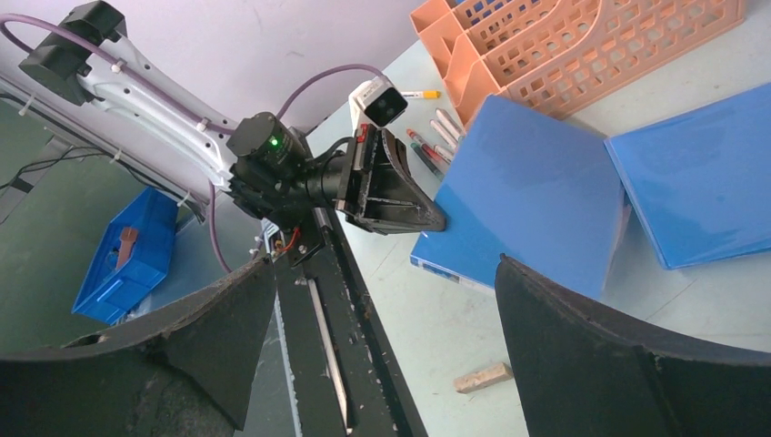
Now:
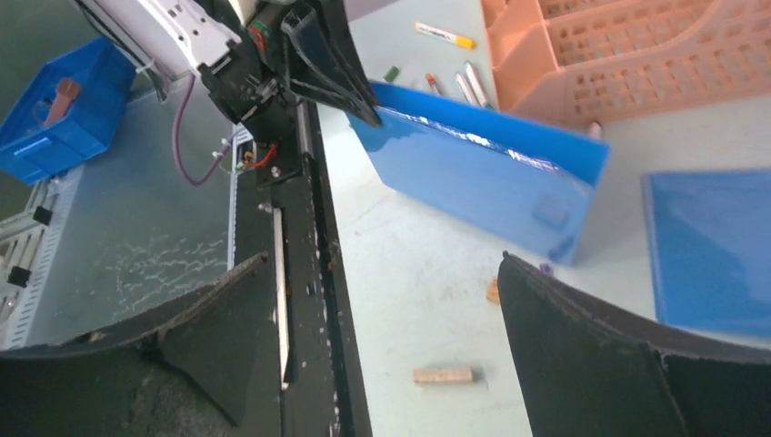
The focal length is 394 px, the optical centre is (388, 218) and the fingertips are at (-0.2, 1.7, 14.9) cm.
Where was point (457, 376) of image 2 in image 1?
[493, 374]
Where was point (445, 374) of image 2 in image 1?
[482, 376]
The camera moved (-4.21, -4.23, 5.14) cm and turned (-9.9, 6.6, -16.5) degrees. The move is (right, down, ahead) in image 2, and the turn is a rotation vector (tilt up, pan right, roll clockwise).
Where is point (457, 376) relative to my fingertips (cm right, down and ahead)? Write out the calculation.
Match in image 1: (493, 374)
Lens distortion: small
Corrected for the turn = (493, 374) rotated by (9.9, -6.6, 16.5) degrees = (406, 314)
Shift in y = 314 - 376 = -62 px
Pixels from centre = 314 - 218 = 96 px
Depth = (focal length * move down - pixels from centre * move ahead) / shift = (394 * (-4.23) - 96 * 5.14) / (-62) = (-1666.62 - 493.44) / (-62) = -2160.06 / (-62) = 34.8 cm
Right of the camera = (x - centre x) * depth / focal length = (457 - 388) * 34.8 / 394 = 6.1 cm
Down from the camera = (y - centre y) * depth / focal length = (376 - 218) * 34.8 / 394 = 14.0 cm
Offset = (right, down, depth) - fingertips = (6.1, 14.0, 34.8) - (-0.2, 1.7, 14.9) = (6.3, 12.3, 19.9) cm
If I closed now, would that point be between the fingertips? no
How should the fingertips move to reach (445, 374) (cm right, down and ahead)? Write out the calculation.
Match in image 1: (482, 376)
Lens distortion: small
Corrected for the turn = (482, 376) rotated by (9.9, -6.6, 16.5) degrees = (396, 313)
Shift in y = 313 - 374 = -61 px
Pixels from centre = 313 - 218 = 95 px
Depth = (focal length * move down - pixels from centre * move ahead) / shift = (394 * (-4.23) - 95 * 5.14) / (-61) = (-1666.62 - 488.3) / (-61) = -2154.92 / (-61) = 35.3 cm
Right of the camera = (x - centre x) * depth / focal length = (445 - 388) * 35.3 / 394 = 5.1 cm
Down from the camera = (y - centre y) * depth / focal length = (374 - 218) * 35.3 / 394 = 14.0 cm
Offset = (right, down, depth) - fingertips = (5.1, 14.0, 35.3) - (-0.2, 1.7, 14.9) = (5.3, 12.3, 20.4) cm
If I closed now, would that point be between the fingertips? no
